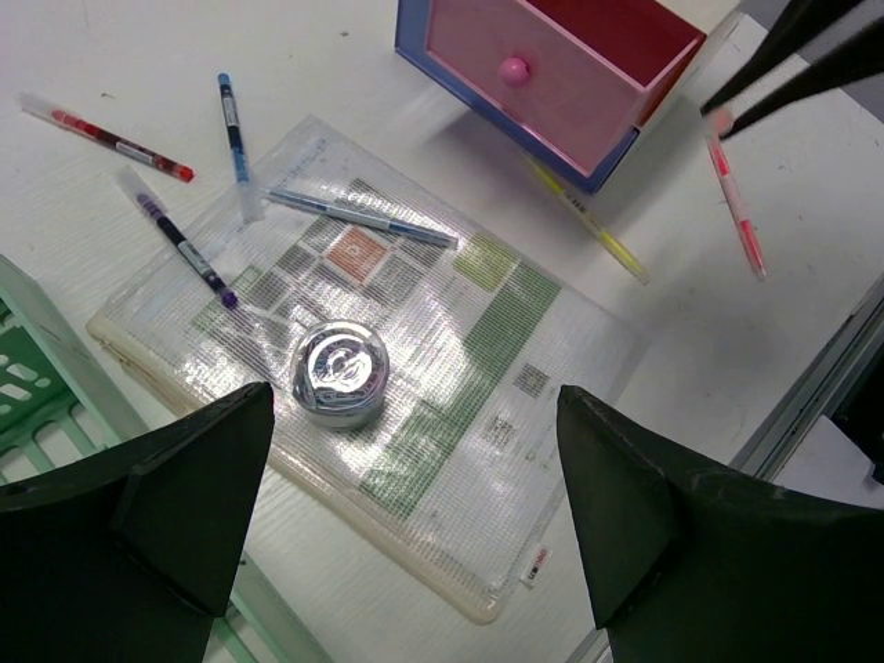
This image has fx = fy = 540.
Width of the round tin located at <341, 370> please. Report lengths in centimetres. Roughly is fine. Probably around 6 centimetres.
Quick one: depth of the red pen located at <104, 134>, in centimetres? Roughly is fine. Close to 41 centimetres.
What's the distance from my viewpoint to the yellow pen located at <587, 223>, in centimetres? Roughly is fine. The depth is 45 centimetres.
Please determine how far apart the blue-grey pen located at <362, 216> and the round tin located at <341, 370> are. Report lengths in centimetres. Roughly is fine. Estimated: 14 centimetres.
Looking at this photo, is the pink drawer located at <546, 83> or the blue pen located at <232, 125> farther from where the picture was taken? The blue pen is further away.
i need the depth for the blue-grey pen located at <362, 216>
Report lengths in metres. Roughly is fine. I'd estimate 0.41 metres.
